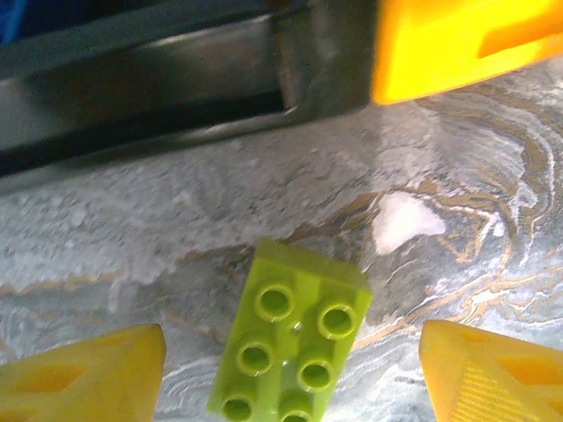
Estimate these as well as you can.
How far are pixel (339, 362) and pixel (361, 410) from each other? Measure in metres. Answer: 0.041
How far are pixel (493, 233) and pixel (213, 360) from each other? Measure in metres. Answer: 0.097
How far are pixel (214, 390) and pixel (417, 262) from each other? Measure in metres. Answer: 0.070
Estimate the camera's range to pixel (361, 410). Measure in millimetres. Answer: 117
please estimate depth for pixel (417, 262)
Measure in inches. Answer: 4.2
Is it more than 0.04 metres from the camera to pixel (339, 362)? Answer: Yep
